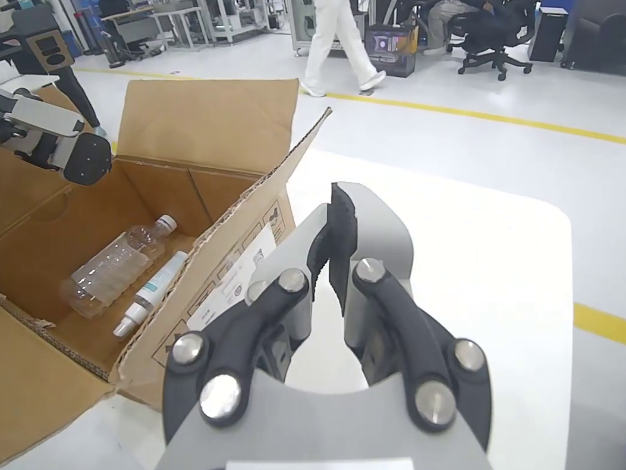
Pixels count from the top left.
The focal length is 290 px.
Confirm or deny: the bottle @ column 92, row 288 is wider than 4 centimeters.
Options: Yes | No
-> Yes
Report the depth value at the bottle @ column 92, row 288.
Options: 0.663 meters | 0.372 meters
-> 0.372 meters
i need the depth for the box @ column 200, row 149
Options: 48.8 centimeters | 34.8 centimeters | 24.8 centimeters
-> 34.8 centimeters
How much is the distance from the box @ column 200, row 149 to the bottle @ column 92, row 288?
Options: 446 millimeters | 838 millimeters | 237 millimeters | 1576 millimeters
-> 237 millimeters
